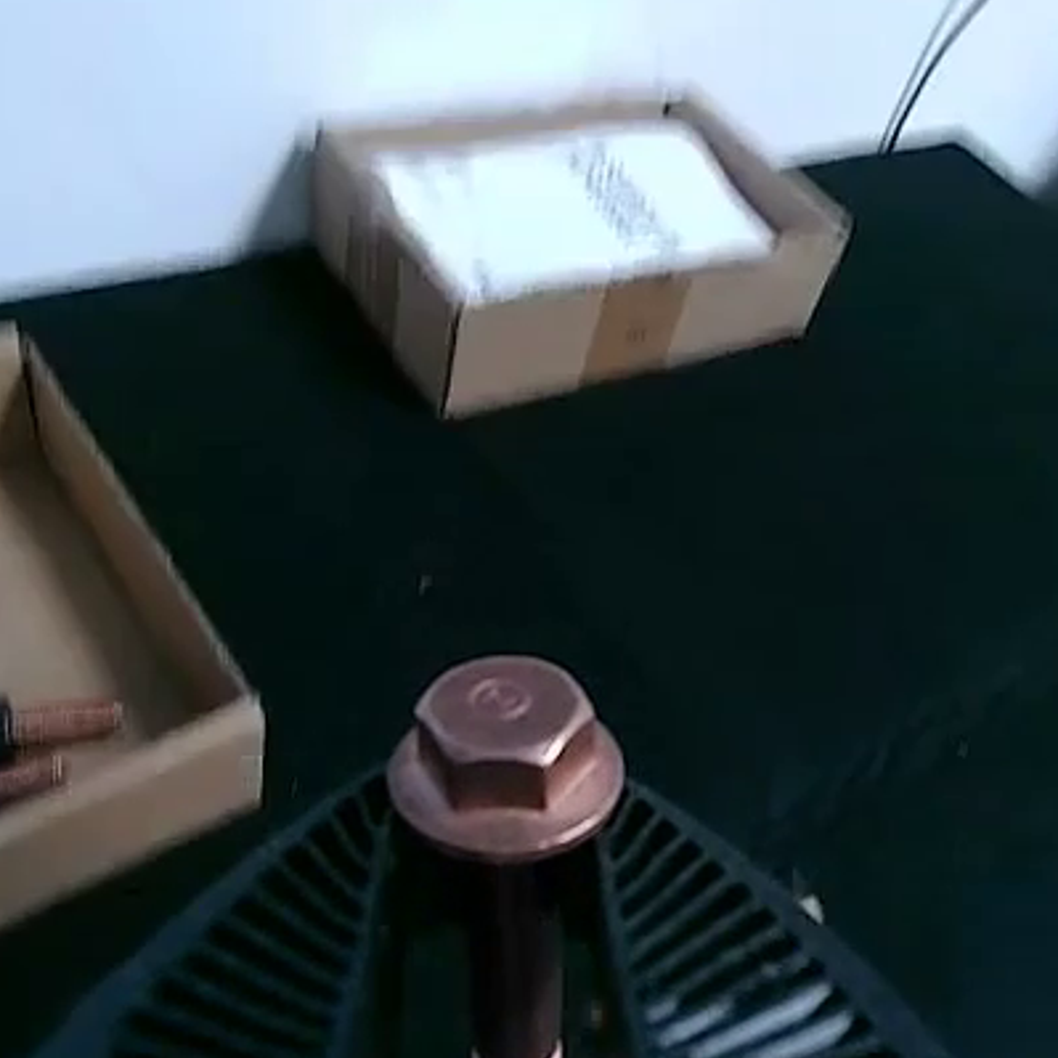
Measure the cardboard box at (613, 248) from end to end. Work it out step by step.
Actual size ≈ 19.7 cm
Edges: (339, 275), (846, 226)
Size in the image = √((846 - 339)² + (275 - 226)²) = 509 px
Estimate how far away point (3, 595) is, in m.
0.319
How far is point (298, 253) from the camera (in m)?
0.454
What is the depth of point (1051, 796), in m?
0.382
